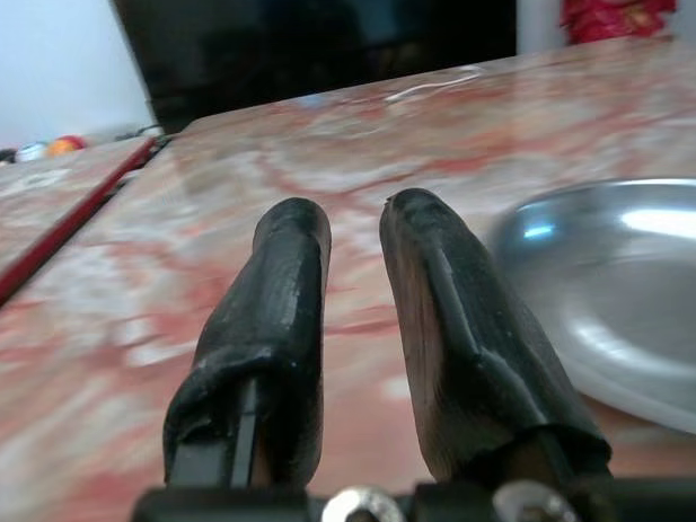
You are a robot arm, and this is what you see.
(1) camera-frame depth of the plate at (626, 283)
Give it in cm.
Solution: around 24.9 centimeters
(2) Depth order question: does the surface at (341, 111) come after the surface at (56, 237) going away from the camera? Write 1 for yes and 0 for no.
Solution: 1
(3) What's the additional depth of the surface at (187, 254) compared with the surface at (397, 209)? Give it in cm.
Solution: around 30.6 centimeters
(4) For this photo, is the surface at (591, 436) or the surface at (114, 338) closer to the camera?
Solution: the surface at (591, 436)
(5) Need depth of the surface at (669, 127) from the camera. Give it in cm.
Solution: around 44.8 centimeters
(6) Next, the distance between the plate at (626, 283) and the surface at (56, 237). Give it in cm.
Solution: around 56.2 centimeters
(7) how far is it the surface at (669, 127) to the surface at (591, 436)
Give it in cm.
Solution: around 49.4 centimeters
